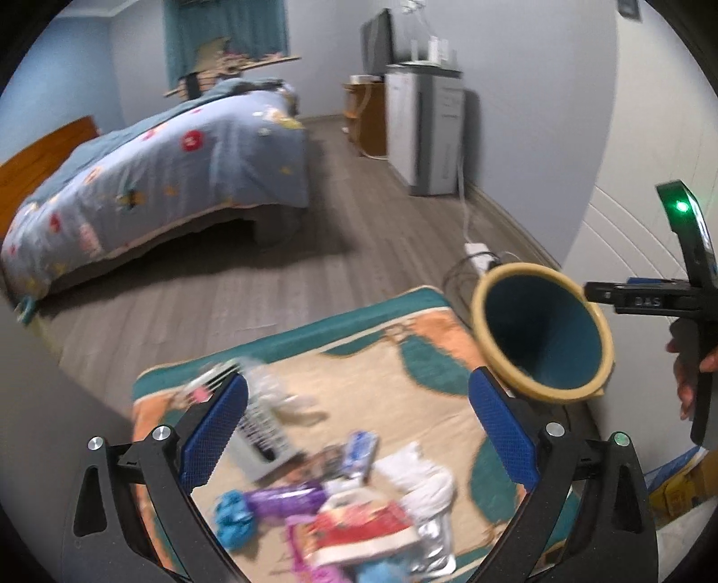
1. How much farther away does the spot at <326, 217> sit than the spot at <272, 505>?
roughly 87.5 centimeters
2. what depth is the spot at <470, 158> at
roughly 107.5 centimeters
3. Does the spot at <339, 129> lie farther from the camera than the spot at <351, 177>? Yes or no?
yes
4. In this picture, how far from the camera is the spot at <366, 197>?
roughly 120.2 centimeters
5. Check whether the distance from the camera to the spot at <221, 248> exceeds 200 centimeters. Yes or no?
no
